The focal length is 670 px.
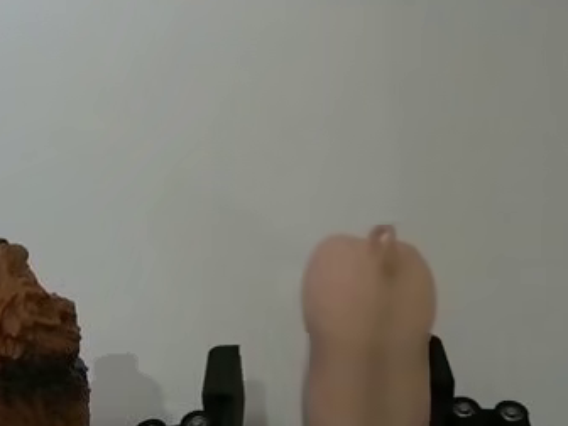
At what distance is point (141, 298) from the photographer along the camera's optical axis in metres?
0.203

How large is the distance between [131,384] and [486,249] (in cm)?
11.6

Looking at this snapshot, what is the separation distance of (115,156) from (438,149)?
114 mm

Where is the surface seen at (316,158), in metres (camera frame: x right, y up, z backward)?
(0.012, 0.019, -0.234)

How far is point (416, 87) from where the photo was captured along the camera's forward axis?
0.836 feet

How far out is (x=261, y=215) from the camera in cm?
22.0

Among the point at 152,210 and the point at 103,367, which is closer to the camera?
the point at 103,367

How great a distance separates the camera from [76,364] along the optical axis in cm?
14.5

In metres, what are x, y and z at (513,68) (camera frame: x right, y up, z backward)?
(0.091, 0.058, -0.260)

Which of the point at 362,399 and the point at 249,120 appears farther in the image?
the point at 249,120

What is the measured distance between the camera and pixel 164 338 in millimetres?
195

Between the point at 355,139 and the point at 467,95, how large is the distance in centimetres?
4.9

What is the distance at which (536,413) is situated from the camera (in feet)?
0.595

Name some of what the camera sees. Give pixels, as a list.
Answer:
- pale doll (369, 359)

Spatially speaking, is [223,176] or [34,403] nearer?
[34,403]

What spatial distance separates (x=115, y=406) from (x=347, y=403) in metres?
0.068

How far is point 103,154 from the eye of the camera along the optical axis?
0.236m

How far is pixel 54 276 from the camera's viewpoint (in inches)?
8.18
